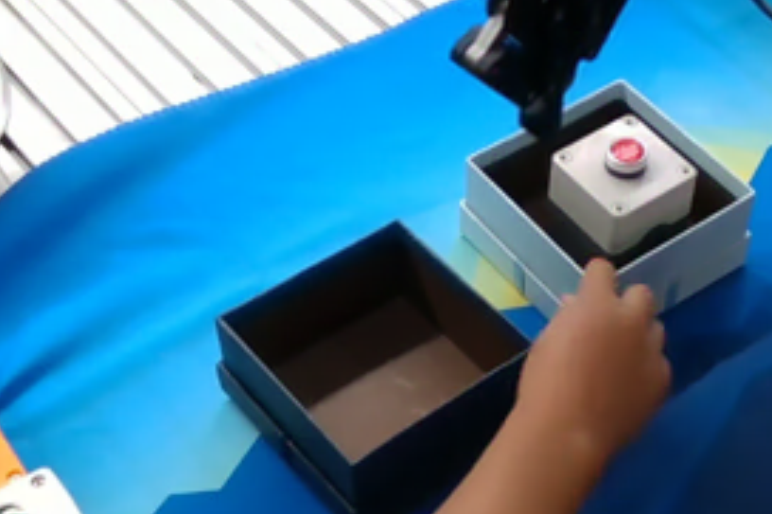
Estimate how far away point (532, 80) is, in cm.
71.5
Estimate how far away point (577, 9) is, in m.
0.689
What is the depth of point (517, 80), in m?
0.693
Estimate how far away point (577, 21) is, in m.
0.694
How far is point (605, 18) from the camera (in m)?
0.721
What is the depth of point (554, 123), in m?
0.755
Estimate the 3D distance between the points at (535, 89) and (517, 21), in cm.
6.5
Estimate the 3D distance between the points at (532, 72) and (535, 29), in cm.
3.9
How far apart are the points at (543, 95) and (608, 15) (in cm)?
5.5
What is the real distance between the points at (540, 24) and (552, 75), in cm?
4.2
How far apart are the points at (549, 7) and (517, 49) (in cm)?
4.7
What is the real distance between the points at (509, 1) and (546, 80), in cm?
7.1
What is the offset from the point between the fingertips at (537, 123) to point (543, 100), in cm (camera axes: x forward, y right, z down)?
-2.9, 0.2, -0.7
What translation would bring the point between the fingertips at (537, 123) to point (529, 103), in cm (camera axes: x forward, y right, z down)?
-3.0, -0.5, -0.5
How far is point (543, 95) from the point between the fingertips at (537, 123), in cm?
3.3
